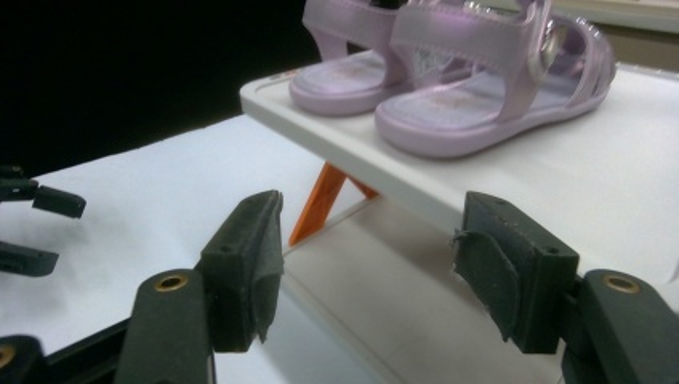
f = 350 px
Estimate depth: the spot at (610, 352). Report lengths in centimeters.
5.3 cm
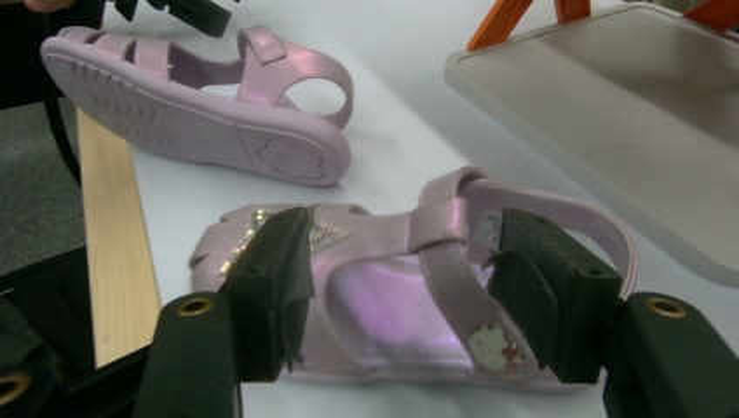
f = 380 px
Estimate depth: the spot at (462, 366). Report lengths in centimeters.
14.5 cm
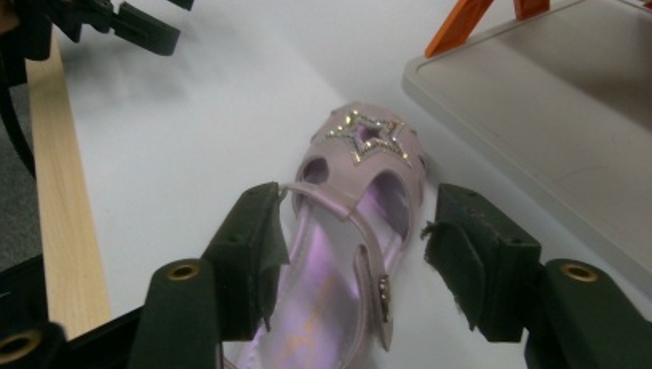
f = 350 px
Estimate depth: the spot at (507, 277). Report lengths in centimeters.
7.2 cm
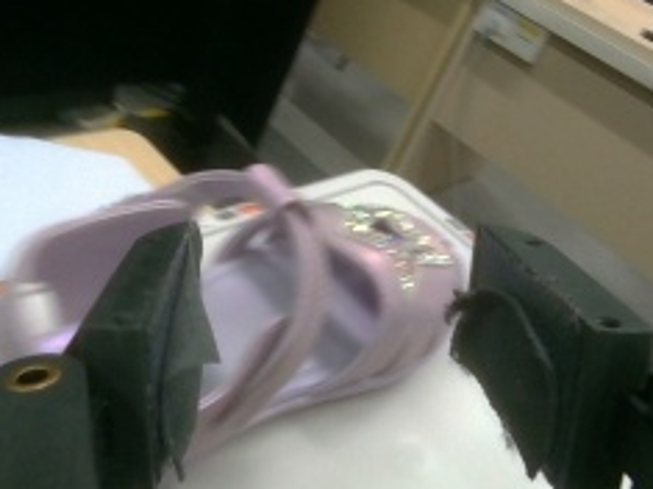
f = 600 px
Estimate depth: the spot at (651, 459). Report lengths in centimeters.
7.2 cm
